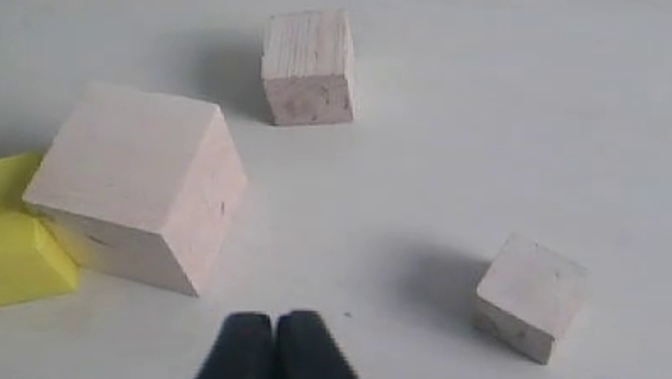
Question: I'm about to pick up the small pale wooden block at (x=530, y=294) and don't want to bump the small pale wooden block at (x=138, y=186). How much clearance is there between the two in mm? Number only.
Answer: 140

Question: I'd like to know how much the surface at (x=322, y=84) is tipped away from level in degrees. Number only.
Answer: 87

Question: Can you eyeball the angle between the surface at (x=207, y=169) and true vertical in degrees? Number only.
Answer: 1

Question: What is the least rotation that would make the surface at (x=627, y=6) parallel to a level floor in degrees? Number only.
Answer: 0

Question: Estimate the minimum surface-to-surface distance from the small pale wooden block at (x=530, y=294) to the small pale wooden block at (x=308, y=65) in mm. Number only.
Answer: 129

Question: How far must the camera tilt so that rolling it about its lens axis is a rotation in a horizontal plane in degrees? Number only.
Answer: 31

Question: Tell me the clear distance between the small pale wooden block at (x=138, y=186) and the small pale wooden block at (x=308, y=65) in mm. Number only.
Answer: 41

